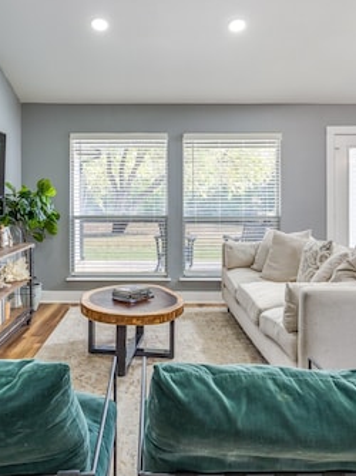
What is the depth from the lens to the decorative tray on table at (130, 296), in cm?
303.3
